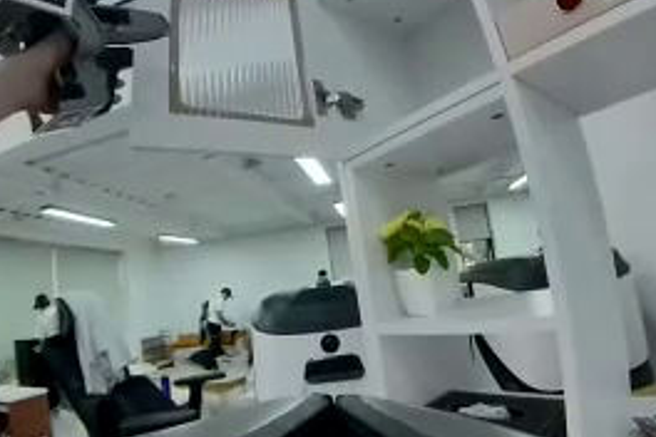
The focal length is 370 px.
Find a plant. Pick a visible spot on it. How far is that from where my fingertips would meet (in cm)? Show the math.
Where the fingertips would meet: at (315, 390), depth ~ 10.7 cm
Plant: at (416, 239), depth ~ 52.3 cm
Ahead = object depth - fingertip depth = 52.3 - 10.7 = 41.6 cm
Right of the fingertips ~ 11.6 cm
Down from the fingertips ~ -1.7 cm
Total distance = sqrt(ahead**2 + right**2 + down**2) = sqrt(41.6**2 + 11.6**2 + (-1.7)**2) = 43.2 cm
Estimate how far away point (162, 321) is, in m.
5.638
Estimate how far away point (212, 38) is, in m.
0.484
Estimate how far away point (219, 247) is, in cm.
623.1
